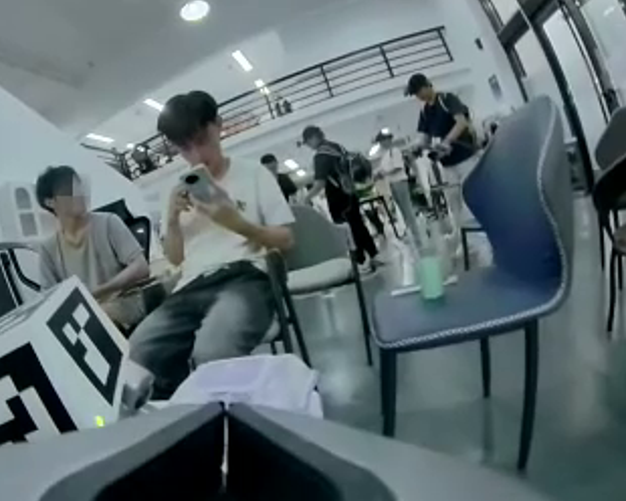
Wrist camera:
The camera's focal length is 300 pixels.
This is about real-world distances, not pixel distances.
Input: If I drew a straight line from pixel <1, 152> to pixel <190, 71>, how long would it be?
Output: approx. 187.1 inches
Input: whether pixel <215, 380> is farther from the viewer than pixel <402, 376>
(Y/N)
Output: N
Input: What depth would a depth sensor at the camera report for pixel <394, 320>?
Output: approx. 27.6 inches
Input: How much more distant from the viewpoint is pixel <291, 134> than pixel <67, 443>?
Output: approx. 229.1 inches
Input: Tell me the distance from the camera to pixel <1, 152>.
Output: approx. 78.0 inches
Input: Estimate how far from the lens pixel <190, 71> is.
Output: approx. 224.1 inches
